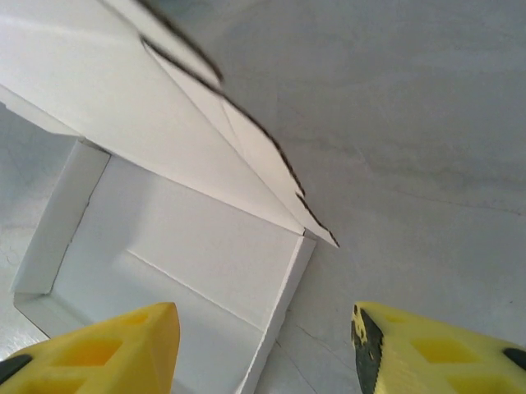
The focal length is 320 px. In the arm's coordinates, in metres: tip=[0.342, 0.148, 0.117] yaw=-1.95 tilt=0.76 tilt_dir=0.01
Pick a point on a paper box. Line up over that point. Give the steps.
Paper box: at (177, 205)
Where the gripper would land: (324, 296)
Gap right in the picture: about -0.105 m
Gap up in the picture: about 0.064 m
Picture right, in the arm's axes = (cos(yaw), sin(yaw)) = (cos(-1.95), sin(-1.95)) = (-0.370, -0.929)
Picture up, in the arm's axes = (-sin(yaw), cos(yaw)) = (0.929, -0.370)
Move = gap right * picture right + gap up * picture up = -0.105 * (-0.370, -0.929) + 0.064 * (0.929, -0.370) = (0.098, 0.074) m
Goal = tip + move = (0.342, 0.148) + (0.098, 0.074) = (0.440, 0.222) m
Distance to move = sqrt(0.098^2 + 0.074^2) = 0.123 m
Lined up already (within 0.02 m)? 0.123 >= 0.02, so no
